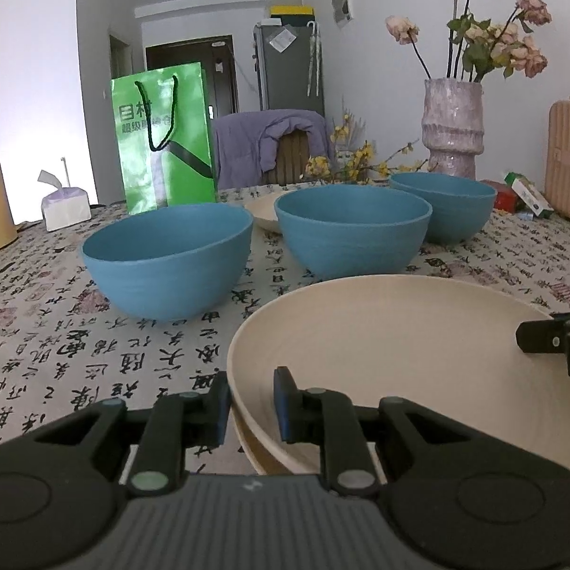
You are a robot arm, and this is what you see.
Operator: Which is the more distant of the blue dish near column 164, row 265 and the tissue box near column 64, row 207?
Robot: tissue box
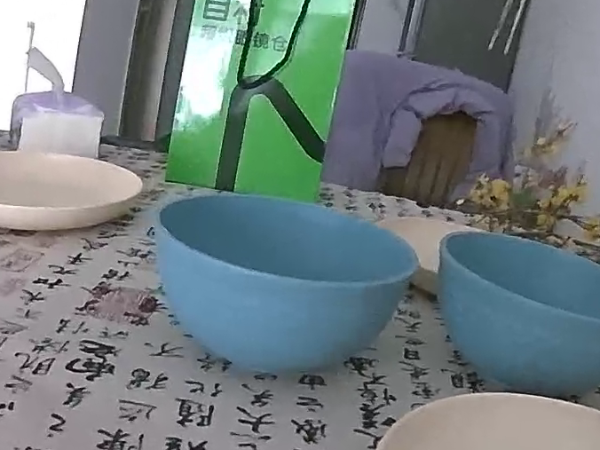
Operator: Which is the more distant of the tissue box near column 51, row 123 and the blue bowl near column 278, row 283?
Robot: tissue box
